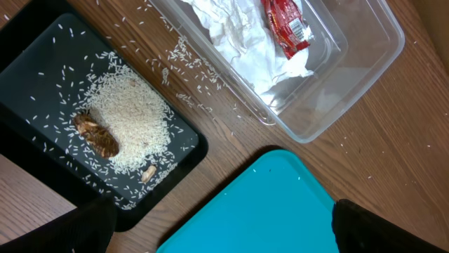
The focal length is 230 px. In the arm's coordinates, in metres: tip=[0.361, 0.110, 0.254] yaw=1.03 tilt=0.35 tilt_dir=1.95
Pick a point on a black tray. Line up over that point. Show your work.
Black tray: at (53, 166)
Going straight down, the gripper lands at: (189, 120)
Gap right in the picture ≈ -0.185 m
Gap up in the picture ≈ -0.059 m
Picture right, in the arm's axes = (cos(yaw), sin(yaw)) = (cos(1.03), sin(1.03)) = (0.515, 0.857)
Picture up, in the arm's axes = (-sin(yaw), cos(yaw)) = (-0.857, 0.515)
Move = gap right × picture right + gap up × picture up = -0.185 × (0.515, 0.857) + (-0.059) × (-0.857, 0.515) = (-0.045, -0.189) m
Target = tip + move = (0.361, 0.110) + (-0.045, -0.189) = (0.316, -0.079) m
Distance to move = √((-0.045)² + (-0.189)²) = 0.194 m
Lined up before the move (within 0.02 m)? 0.194 ≥ 0.02, so no
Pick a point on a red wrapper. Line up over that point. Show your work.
Red wrapper: at (289, 27)
Going straight down, the gripper lands at: (189, 120)
Gap right in the picture ≈ 0.138 m
Gap up in the picture ≈ 0.132 m
Picture right, in the arm's axes = (cos(yaw), sin(yaw)) = (cos(1.03), sin(1.03)) = (0.515, 0.857)
Picture up, in the arm's axes = (-sin(yaw), cos(yaw)) = (-0.857, 0.515)
Move = gap right × picture right + gap up × picture up = 0.138 × (0.515, 0.857) + 0.132 × (-0.857, 0.515) = (-0.042, 0.186) m
Target = tip + move = (0.361, 0.110) + (-0.042, 0.186) = (0.319, 0.296) m
Distance to move = √((-0.042)² + 0.186²) = 0.191 m
Lined up before the move (within 0.02 m)? 0.191 ≥ 0.02, so no
